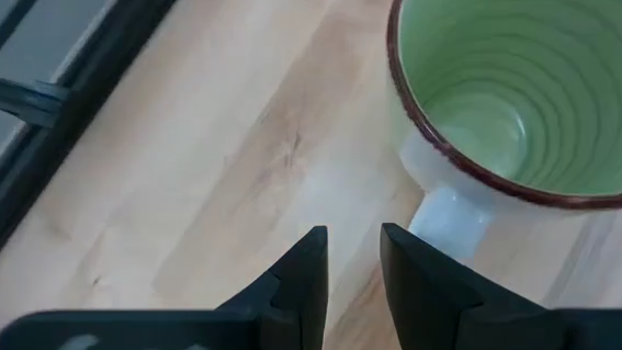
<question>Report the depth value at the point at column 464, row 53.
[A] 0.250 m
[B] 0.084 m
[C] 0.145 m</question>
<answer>C</answer>
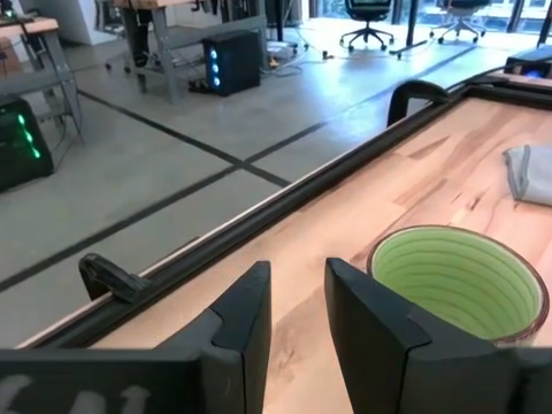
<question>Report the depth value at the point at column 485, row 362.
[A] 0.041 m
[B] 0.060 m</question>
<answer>A</answer>
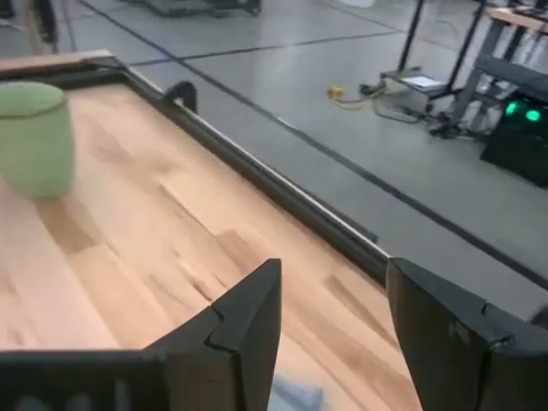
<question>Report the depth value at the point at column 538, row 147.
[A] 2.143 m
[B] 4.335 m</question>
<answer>A</answer>
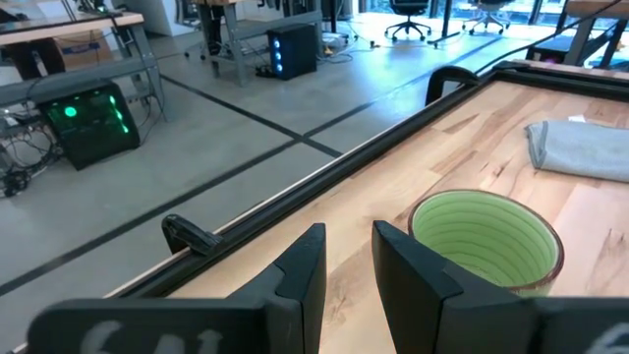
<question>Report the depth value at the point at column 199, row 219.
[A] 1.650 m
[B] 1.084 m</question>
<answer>A</answer>
